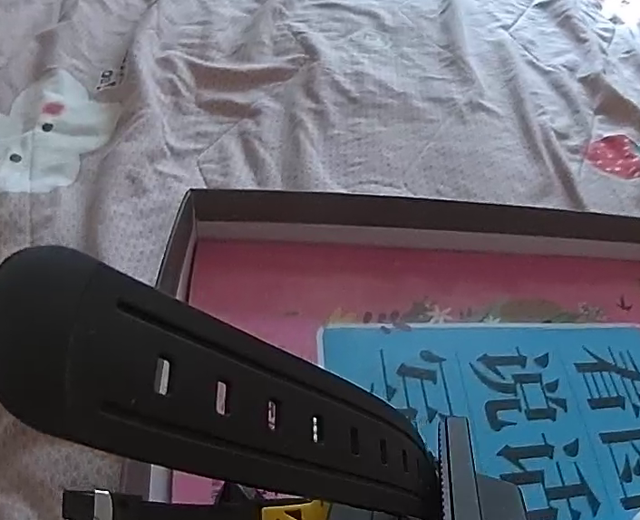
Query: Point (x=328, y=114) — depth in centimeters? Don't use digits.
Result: thirty-seven centimetres
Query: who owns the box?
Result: Can't tell from the photo
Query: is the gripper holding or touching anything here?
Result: A black strap-like item is right up close, but I can't tell whether the gripper is actually holding it.
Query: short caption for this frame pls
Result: Black slotted strap above an open box
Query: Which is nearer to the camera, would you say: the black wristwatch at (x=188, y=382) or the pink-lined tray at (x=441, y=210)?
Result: the black wristwatch
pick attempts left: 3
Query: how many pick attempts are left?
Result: 3 attempts
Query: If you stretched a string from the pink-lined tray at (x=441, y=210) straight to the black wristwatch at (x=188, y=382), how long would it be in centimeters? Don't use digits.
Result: twenty-two centimetres
